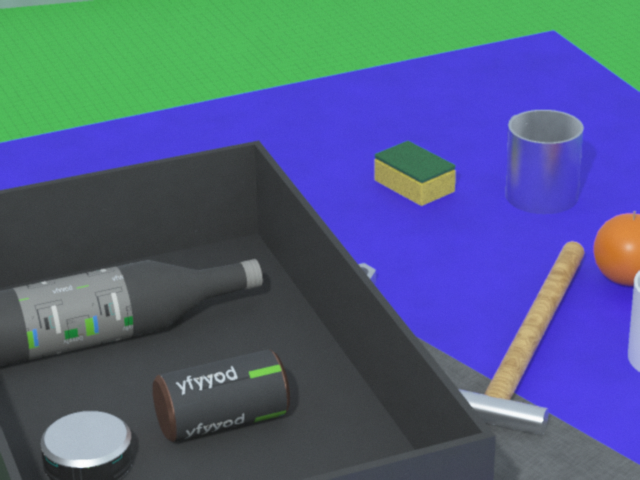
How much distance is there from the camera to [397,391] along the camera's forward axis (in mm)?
1689

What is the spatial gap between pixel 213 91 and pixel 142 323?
2.41m

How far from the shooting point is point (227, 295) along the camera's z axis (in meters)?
1.92

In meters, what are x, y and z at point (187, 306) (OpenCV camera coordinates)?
(-0.140, 0.070, 1.841)

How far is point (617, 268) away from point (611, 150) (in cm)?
34.6

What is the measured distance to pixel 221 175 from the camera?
1976 millimetres

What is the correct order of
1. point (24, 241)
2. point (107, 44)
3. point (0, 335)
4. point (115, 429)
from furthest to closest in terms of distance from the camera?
1. point (107, 44)
2. point (24, 241)
3. point (0, 335)
4. point (115, 429)

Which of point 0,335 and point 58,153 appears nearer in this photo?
point 0,335

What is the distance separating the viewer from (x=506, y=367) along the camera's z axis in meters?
1.75

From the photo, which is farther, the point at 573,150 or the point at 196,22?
the point at 196,22

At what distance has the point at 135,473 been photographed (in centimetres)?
165.1

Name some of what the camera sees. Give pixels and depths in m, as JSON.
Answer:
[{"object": "sponge", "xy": [414, 172], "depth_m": 2.085}, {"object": "bottle", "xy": [108, 305], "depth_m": 1.796}]

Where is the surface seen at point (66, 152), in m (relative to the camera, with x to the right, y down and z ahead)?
(-0.323, -0.111, 2.223)

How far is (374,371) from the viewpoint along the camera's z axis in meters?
1.74

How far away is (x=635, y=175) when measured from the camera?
2.15m

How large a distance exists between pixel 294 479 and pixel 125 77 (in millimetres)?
2733

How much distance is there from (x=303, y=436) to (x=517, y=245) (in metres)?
0.44

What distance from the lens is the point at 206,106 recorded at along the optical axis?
2331 millimetres
